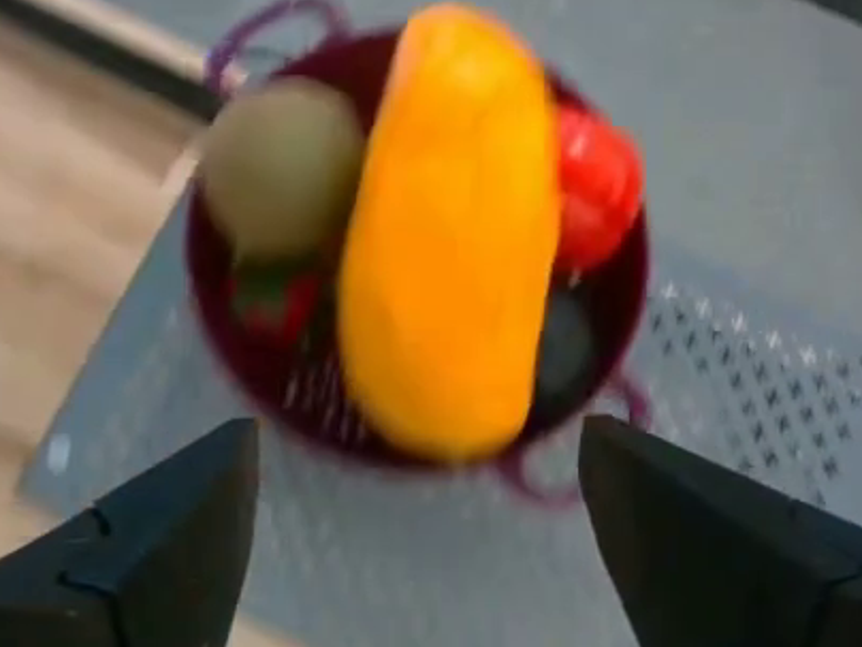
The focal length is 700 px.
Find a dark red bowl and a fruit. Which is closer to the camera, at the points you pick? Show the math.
Dark red bowl: pixel (291, 381), depth ≈ 23.6 cm
Fruit: pixel (280, 159), depth ≈ 19.9 cm
Comparison: 19.9 < 23.6
Closer: fruit
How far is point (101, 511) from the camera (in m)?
0.074
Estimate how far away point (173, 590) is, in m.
0.072
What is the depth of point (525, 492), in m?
0.281
